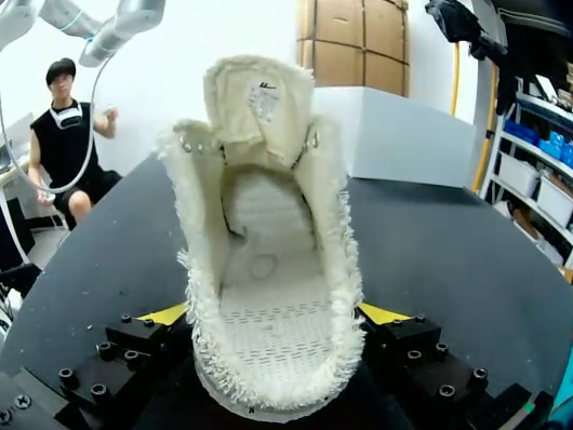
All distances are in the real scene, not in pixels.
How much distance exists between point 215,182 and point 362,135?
9.75 inches

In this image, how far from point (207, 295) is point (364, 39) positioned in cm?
168.5

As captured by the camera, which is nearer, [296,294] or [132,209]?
[296,294]

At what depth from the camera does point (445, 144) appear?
0.34 m

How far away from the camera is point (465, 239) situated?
0.696 ft

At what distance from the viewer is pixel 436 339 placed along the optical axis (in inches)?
2.44

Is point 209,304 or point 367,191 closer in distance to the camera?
point 209,304

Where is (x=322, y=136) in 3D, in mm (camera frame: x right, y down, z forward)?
(19, -41, 113)

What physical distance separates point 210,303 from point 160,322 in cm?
2.4

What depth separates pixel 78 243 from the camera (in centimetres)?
15.5

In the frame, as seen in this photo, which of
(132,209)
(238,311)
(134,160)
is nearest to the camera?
(238,311)

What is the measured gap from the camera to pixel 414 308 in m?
0.13

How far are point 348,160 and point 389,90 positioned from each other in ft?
4.55

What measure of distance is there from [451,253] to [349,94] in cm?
27.1

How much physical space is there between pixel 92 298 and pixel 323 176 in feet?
0.56

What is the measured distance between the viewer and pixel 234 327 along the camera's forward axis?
97 millimetres

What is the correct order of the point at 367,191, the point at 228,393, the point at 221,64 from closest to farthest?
1. the point at 228,393
2. the point at 221,64
3. the point at 367,191

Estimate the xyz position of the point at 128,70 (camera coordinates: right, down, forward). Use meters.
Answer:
(-1.035, -0.993, 1.029)

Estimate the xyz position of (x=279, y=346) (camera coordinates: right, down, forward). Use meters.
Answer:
(-0.003, 0.058, 0.090)

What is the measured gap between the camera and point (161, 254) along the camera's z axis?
15.9 cm

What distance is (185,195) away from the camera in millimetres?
97

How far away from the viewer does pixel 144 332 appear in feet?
0.20

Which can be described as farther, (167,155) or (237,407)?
(167,155)
